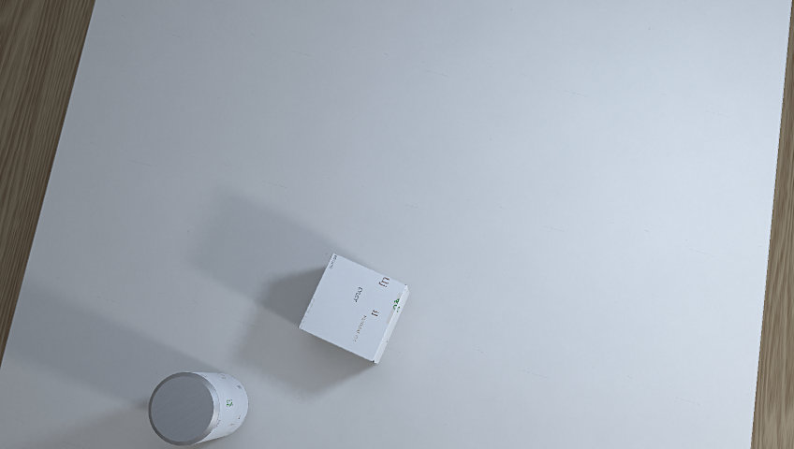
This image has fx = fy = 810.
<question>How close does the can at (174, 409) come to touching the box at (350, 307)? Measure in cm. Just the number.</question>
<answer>9</answer>
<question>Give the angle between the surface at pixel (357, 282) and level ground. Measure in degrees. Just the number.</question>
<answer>0</answer>
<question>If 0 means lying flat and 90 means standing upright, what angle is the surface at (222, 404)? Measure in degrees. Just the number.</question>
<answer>88</answer>
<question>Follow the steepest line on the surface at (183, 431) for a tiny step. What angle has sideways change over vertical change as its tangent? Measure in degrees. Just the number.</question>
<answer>90</answer>
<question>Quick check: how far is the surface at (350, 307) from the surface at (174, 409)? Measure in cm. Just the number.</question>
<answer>19</answer>
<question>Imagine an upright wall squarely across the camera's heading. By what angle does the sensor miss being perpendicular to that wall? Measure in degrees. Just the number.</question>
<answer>11</answer>
